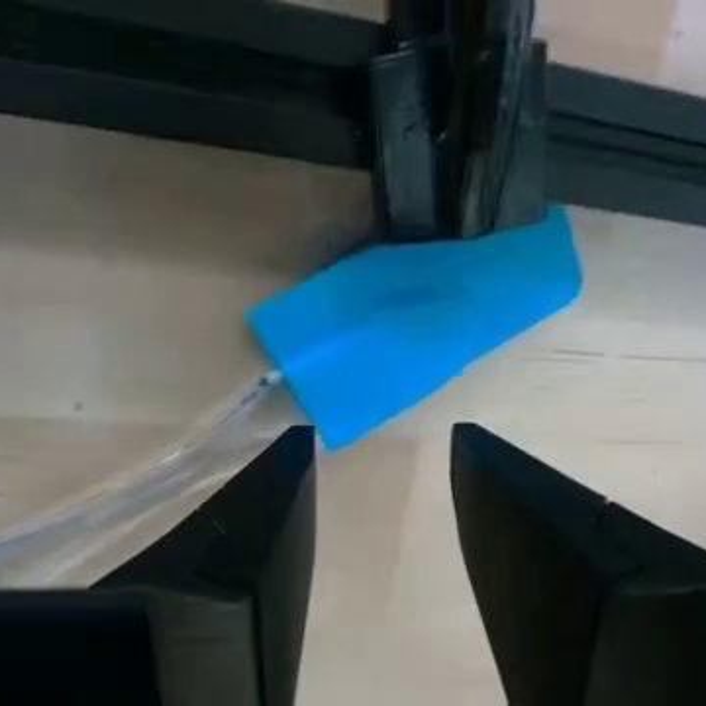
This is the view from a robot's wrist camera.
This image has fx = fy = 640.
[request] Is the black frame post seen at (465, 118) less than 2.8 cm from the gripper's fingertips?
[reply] no
